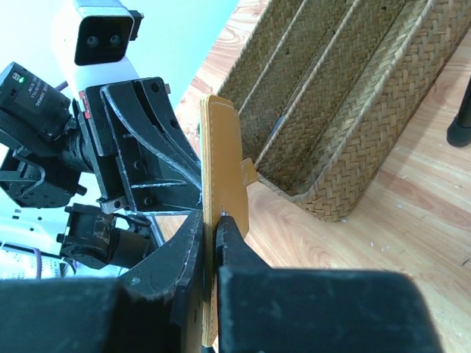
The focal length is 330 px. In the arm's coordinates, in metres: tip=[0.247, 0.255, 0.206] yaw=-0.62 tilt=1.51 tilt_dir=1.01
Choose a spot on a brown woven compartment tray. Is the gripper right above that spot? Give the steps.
Brown woven compartment tray: at (326, 86)
Where the gripper would land: (393, 297)
Offset right in the image ≈ 0.009 m, ignoring height (the point only appears left of the landing spot because of the viewpoint)
Offset up in the image ≈ 0.208 m
Image right, in the arm's axes = (cos(yaw), sin(yaw)) = (cos(-0.62), sin(-0.62)) = (0.814, -0.581)
Image up, in the arm's axes = (-sin(yaw), cos(yaw)) = (0.581, 0.814)
Move = offset right · image right + offset up · image up = 0.009 · (0.814, -0.581) + 0.208 · (0.581, 0.814) = (0.128, 0.164) m
Goal = tip + move = (0.247, 0.255) + (0.128, 0.164) = (0.375, 0.419) m
Distance to move = √(0.128² + 0.164²) = 0.208 m
Lined up (within 0.02 m)? 0.208 ≥ 0.02, so no
